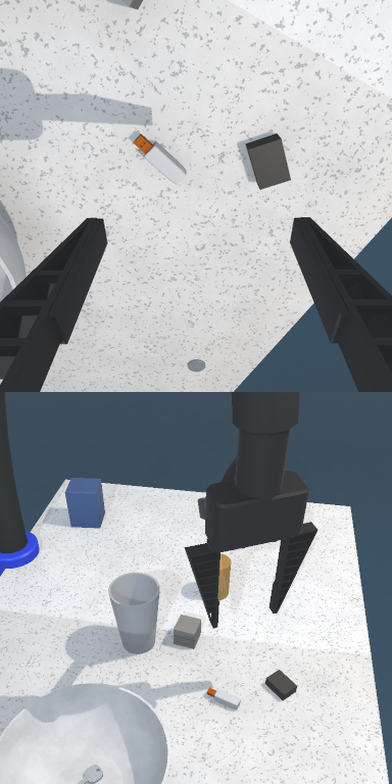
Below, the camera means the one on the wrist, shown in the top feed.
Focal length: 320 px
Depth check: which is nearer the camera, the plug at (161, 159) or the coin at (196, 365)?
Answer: plug
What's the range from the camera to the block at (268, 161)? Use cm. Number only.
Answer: 23
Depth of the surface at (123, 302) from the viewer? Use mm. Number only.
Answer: 317
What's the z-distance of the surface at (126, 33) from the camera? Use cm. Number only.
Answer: 21
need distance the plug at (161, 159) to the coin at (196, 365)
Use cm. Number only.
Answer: 26
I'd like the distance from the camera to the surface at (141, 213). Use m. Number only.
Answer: 0.27
